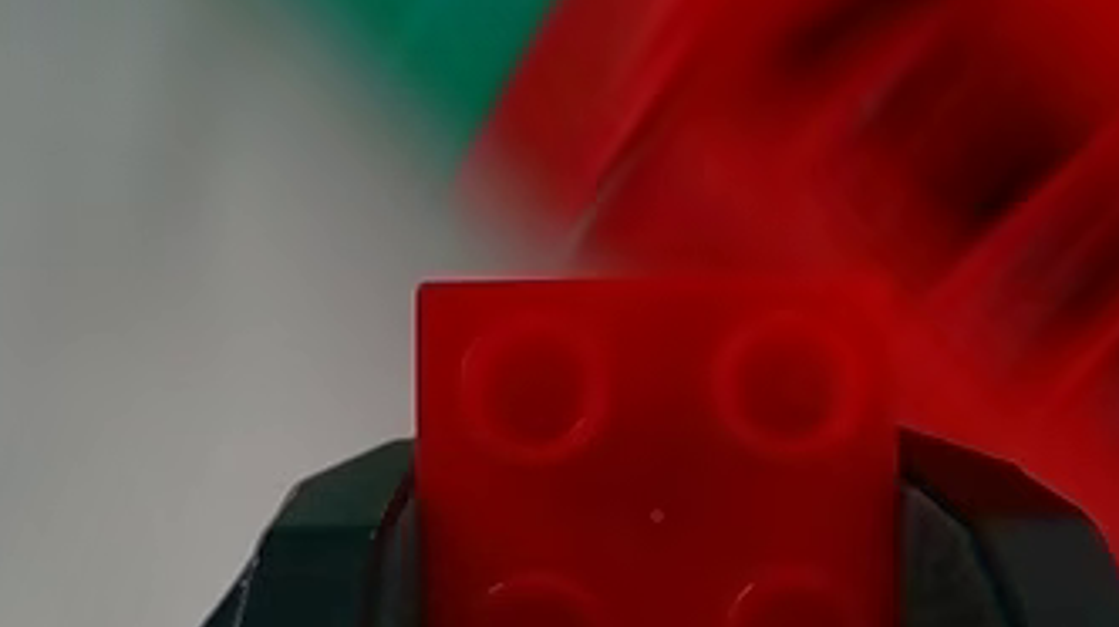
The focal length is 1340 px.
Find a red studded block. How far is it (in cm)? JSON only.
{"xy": [652, 456], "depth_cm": 8.6}
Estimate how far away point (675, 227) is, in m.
0.153
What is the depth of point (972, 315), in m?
0.145
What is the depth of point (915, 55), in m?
0.154
